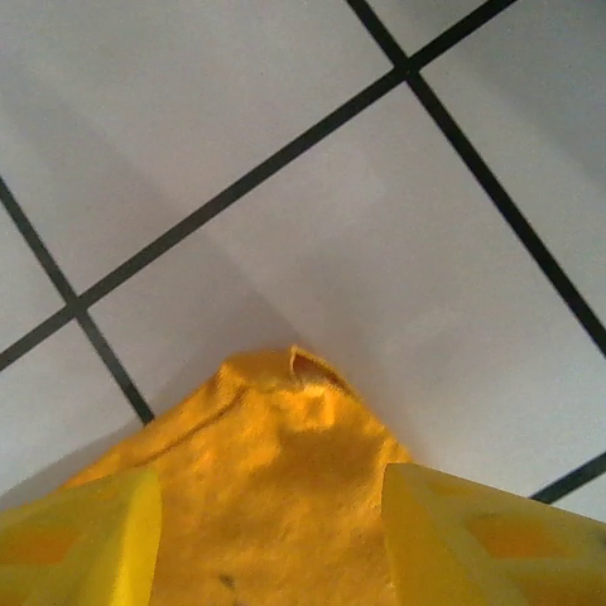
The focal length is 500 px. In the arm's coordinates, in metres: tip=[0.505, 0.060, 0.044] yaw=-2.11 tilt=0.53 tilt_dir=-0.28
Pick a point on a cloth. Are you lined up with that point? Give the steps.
Cloth: pixel (269, 460)
Where the gripper would land: (286, 456)
Error right in the picture: about -0.004 m
Error up in the picture: about 0.000 m
Picture right, in the arm's axes = (cos(yaw), sin(yaw)) = (cos(-2.11), sin(-2.11)) = (-0.513, -0.858)
Picture up, in the arm's axes = (-sin(yaw), cos(yaw)) = (0.858, -0.513)
Move = error right * picture right + error up * picture up = -0.004 * (-0.513, -0.858) + 0.000 * (0.858, -0.513) = (0.002, 0.003) m
New position = tip + move = (0.505, 0.060) + (0.002, 0.003) = (0.507, 0.063) m
Length of the move = sqrt(0.002^2 + 0.003^2) = 0.004 m
Lined up (within 0.02 m)? 0.004 < 0.02, so yes
